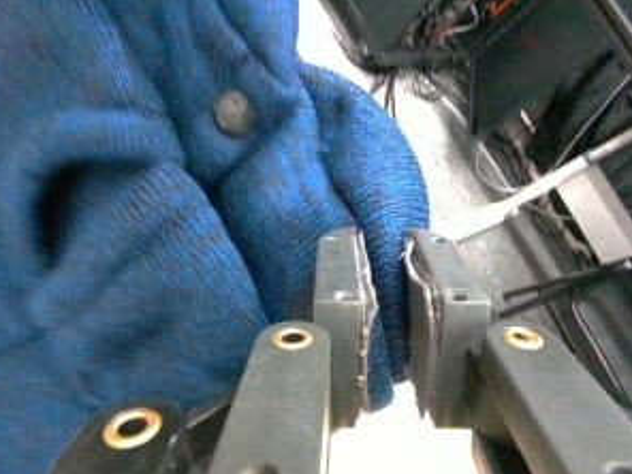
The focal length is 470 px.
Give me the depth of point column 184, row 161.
~0.108 metres
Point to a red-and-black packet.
I don't see the red-and-black packet anywhere in the frame.
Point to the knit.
column 359, row 195
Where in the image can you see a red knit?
I can't tell, because I don't see any red knit.
